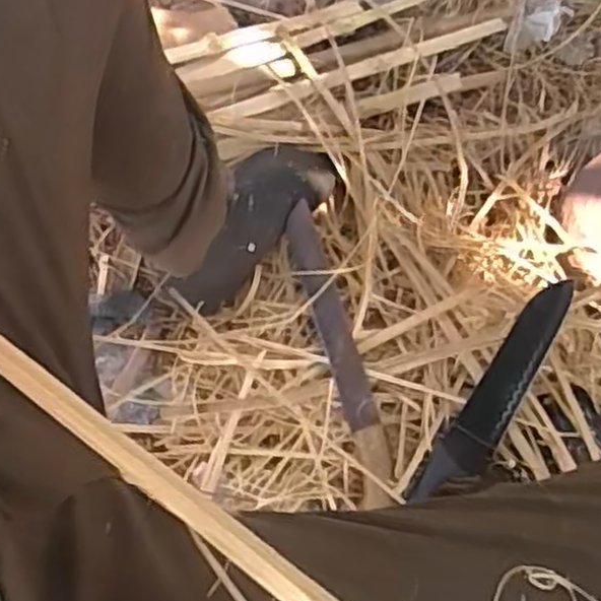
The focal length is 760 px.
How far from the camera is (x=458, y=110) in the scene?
905 millimetres

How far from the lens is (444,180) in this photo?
821mm

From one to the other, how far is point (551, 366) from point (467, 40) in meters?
0.439

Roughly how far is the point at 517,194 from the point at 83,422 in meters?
0.614

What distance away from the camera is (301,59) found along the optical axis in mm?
892

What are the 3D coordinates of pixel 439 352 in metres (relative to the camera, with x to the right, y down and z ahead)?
(0.130, 0.047, 0.718)

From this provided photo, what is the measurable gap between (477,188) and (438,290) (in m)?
0.134

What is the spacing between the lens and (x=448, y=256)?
2.529 ft

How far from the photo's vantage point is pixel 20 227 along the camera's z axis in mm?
387

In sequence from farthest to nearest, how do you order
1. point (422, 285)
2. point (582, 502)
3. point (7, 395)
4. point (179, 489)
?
1. point (422, 285)
2. point (7, 395)
3. point (582, 502)
4. point (179, 489)

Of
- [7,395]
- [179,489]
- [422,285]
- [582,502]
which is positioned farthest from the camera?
[422,285]

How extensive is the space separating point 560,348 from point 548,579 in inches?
19.59

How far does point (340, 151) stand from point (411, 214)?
0.118 metres

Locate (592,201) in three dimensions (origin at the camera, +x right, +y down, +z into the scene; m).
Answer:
(0.294, -0.101, 0.759)

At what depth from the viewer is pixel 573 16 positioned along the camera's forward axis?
94.0 cm

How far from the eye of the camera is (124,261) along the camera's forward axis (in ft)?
2.590

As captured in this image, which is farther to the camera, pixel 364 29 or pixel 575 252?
pixel 364 29

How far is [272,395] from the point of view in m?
0.709

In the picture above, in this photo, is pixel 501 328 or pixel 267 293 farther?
pixel 267 293

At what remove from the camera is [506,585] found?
269mm

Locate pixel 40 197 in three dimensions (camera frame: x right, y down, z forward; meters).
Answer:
(-0.138, -0.055, 0.398)

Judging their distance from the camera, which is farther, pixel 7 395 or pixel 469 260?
pixel 469 260

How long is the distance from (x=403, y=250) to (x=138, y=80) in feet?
1.066
